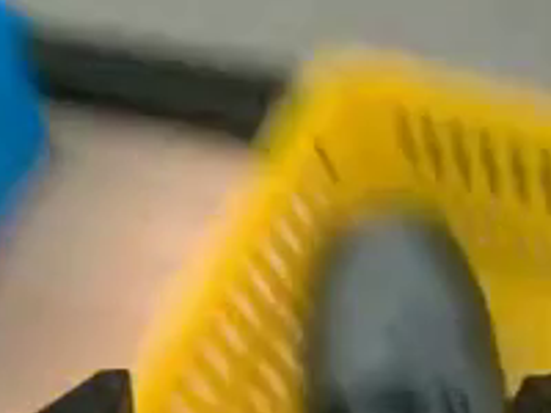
[INFO] lens-to-pixel (53, 67) distance (centimeters): 29.9
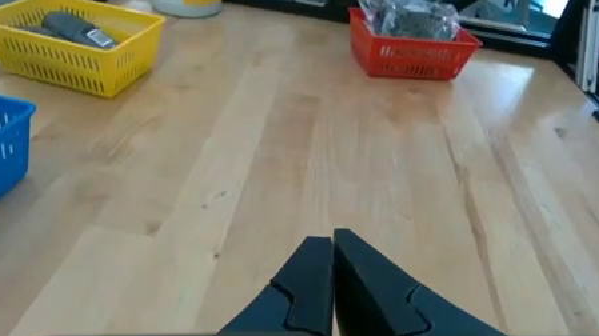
[INFO] lens-to-pixel (562, 187) distance (centimeters): 41.9
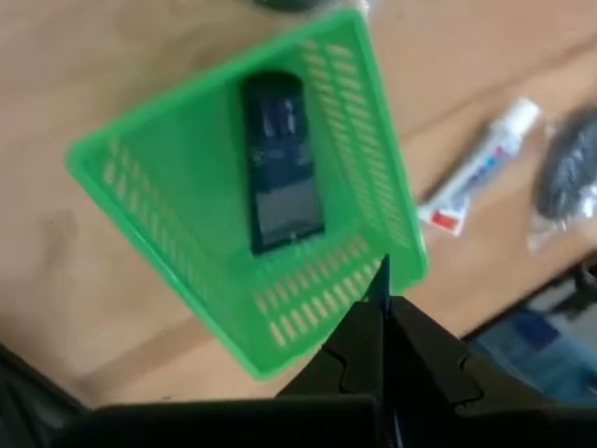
[INFO] lens-to-pixel (487, 281) distance (centimeters): 37.6
